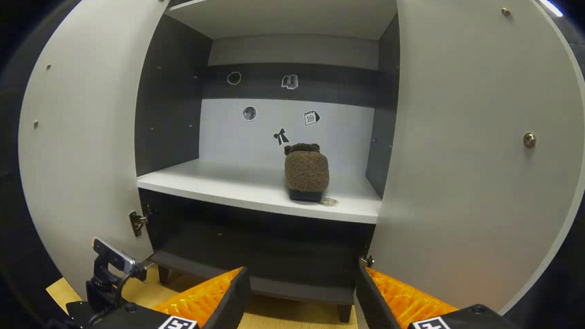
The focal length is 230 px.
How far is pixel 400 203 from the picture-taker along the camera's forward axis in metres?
0.240

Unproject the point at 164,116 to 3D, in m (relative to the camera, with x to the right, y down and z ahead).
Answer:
(-0.319, -0.140, 0.465)

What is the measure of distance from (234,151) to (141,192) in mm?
319

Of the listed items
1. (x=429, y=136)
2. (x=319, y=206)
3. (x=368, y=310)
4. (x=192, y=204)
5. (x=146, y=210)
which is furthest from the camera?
(x=192, y=204)

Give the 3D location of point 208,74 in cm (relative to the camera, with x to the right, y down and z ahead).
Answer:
(-26.9, -32.8, 60.3)

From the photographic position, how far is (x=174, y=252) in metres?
0.433

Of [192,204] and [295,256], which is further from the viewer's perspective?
[192,204]

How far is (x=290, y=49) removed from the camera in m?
0.556

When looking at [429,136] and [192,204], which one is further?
[192,204]

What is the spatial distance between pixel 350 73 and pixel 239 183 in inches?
17.31

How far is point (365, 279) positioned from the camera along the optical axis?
0.376 feet

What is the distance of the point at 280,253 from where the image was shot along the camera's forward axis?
0.477 m

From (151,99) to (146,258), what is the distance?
0.417 m

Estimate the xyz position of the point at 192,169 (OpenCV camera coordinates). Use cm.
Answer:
(-25.7, 1.1, 52.0)

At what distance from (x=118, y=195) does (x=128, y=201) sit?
3.4cm

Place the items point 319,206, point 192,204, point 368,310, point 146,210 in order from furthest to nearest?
point 192,204 > point 146,210 > point 319,206 > point 368,310

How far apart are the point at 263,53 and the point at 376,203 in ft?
1.813

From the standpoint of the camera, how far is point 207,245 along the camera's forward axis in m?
0.483

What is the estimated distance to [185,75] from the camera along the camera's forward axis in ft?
1.662

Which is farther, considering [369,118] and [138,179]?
[369,118]

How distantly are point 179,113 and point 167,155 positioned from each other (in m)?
0.132

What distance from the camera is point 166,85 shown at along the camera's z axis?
17.49 inches

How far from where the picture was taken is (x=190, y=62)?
0.510 m
